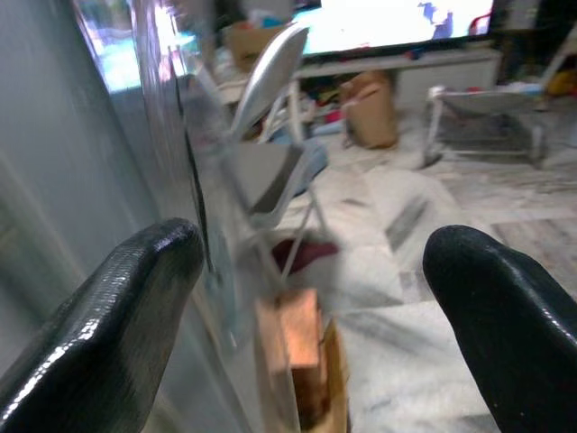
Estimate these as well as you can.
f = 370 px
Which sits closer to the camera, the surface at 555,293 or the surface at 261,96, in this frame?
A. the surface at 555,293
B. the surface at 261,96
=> A
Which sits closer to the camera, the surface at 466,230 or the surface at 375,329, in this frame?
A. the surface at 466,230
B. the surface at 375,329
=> A
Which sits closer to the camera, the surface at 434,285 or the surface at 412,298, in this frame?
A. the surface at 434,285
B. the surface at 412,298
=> A
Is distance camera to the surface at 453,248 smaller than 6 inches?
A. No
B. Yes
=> B
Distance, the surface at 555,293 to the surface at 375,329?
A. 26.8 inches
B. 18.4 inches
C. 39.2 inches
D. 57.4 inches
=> C
